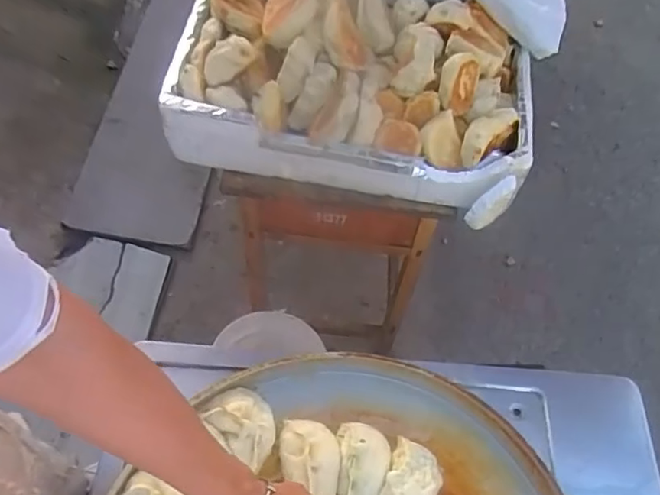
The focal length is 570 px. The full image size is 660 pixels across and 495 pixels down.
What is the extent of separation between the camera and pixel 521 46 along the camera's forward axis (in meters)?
1.087

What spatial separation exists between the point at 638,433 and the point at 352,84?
693 mm

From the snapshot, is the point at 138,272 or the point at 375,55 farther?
the point at 138,272

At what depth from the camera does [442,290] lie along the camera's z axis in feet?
5.773

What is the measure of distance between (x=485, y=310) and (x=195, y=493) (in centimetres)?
144.2

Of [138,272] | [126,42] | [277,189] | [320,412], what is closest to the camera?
[320,412]

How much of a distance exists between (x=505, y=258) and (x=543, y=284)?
0.471ft

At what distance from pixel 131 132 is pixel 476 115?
1.396 metres

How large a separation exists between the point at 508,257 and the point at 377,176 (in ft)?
3.230

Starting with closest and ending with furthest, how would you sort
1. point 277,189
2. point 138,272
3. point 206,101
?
point 206,101 → point 277,189 → point 138,272

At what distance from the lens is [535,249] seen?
184.2 centimetres

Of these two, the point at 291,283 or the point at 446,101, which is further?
the point at 291,283

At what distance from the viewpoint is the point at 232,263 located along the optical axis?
1.799 m

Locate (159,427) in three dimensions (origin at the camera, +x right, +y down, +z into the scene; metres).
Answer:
(-0.121, 0.130, 0.396)

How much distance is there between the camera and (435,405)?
2.334 feet

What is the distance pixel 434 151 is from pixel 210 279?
927mm

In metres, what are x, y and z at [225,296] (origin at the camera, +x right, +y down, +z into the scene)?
(-0.302, 0.152, 1.679)

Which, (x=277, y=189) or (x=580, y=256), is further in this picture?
(x=580, y=256)

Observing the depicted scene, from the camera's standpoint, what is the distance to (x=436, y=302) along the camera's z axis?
173.6 cm

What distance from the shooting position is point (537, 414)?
30.96 inches

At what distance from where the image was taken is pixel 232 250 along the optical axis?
182.8 centimetres

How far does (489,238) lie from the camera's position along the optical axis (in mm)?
1851

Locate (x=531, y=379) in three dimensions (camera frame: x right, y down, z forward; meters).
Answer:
(0.301, 0.196, 0.808)
